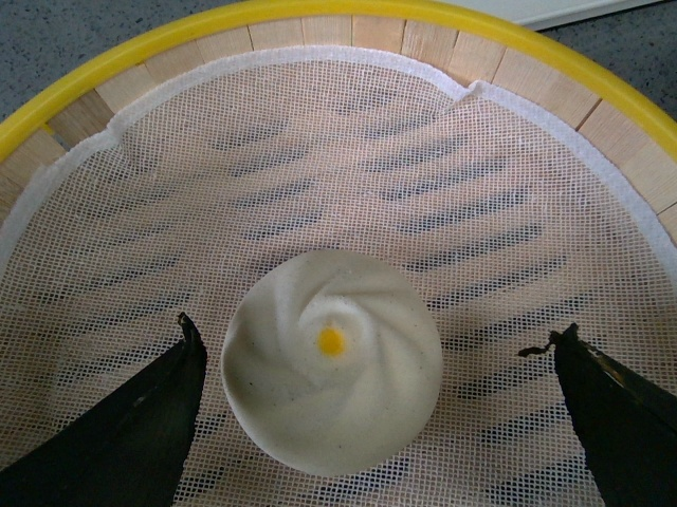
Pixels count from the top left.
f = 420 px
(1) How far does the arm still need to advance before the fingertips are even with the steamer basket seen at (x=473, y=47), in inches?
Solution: Roughly 2.7 in.
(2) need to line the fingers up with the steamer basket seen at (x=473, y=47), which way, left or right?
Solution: Looks like right.
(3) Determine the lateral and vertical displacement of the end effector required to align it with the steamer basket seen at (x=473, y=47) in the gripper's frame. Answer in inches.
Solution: Move the gripper 1.3 in to the right and 2.4 in up.
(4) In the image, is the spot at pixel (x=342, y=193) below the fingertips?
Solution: No.
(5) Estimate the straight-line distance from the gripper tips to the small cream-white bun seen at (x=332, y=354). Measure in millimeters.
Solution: I'd put it at 17 mm.
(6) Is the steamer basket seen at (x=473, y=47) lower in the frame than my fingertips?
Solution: No.
